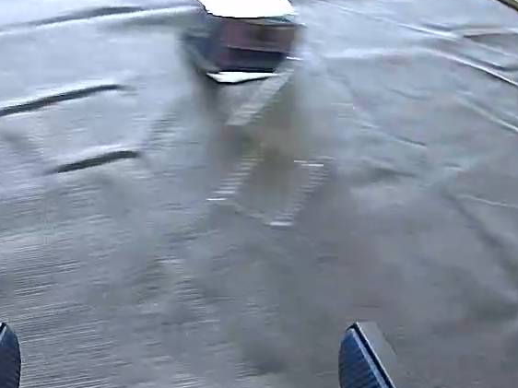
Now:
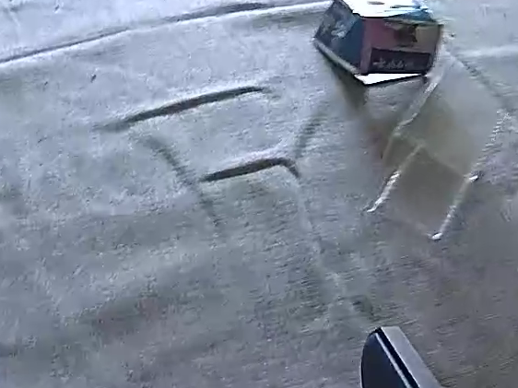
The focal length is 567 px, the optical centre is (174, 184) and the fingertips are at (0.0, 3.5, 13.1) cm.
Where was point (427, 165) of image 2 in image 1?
[274, 158]
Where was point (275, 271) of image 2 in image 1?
[117, 256]
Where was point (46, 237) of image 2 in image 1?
out of view
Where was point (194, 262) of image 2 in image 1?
[41, 248]
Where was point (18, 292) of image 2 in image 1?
out of view
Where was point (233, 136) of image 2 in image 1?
[88, 131]
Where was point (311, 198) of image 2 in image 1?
[157, 189]
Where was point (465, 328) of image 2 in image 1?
[301, 311]
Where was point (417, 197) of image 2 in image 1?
[262, 188]
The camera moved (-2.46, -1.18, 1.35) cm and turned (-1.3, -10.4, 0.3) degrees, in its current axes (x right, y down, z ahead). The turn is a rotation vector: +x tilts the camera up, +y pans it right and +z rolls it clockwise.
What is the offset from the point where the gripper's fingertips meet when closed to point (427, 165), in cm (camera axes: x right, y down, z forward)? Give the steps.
Match in image 1: (274, 158)
Lens distortion: too large to triangulate
Depth ≈ 29.1 cm
Right of the camera ≈ 14.0 cm
Down from the camera ≈ -1.1 cm
From the fingertips = (right, down, depth) − fingertips = (14.0, -1.1, 29.1) − (0.0, 3.5, 13.1) = (14.0, -4.6, 16.0) cm
Between the fingers? no
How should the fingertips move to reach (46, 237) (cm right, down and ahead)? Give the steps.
Match in image 1: out of view, so can't triangulate
Depth ≈ 29.0 cm
Right of the camera ≈ -6.7 cm
Down from the camera ≈ 2.8 cm
From the fingertips = (right, down, depth) − fingertips = (-6.7, 2.8, 29.0) − (0.0, 3.5, 13.1) = (-6.7, -0.7, 15.9) cm
Between the fingers? no
